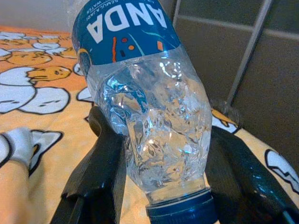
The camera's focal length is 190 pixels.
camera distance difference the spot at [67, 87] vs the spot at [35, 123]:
6.2 inches
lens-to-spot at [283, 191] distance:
2.4 inches
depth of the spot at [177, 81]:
3.8 inches
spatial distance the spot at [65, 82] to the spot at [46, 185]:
14.3 inches
